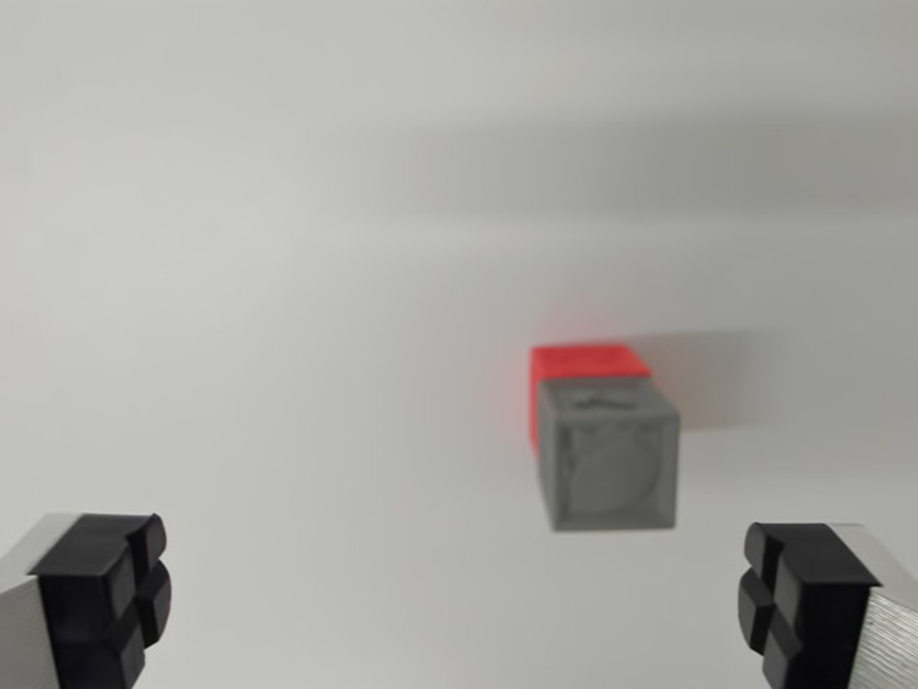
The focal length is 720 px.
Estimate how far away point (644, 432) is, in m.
0.311
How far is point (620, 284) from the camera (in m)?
0.398
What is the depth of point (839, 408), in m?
0.418
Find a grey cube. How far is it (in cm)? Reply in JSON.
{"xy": [607, 429], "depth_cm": 31.0}
